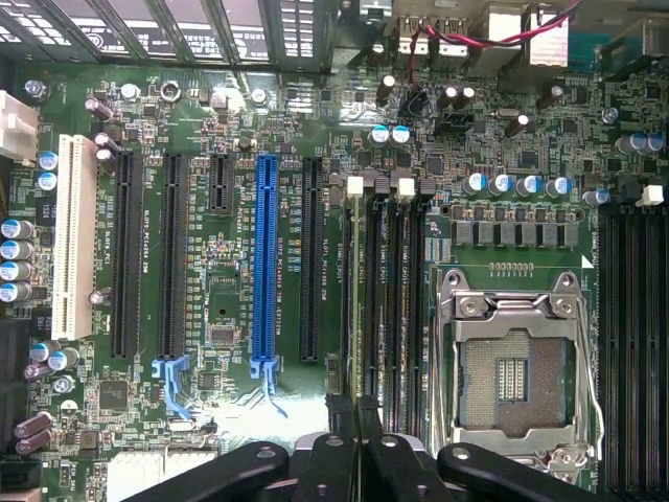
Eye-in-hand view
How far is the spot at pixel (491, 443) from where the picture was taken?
That's 0.190 m.
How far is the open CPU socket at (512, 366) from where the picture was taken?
Somewhere near 0.195 m.
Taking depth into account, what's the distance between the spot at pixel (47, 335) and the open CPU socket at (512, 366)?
Estimated: 0.213 m.
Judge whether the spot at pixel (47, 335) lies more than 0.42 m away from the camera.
No.
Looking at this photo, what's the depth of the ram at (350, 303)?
Roughly 0.190 m.
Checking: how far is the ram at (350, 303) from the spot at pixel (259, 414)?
~0.066 m
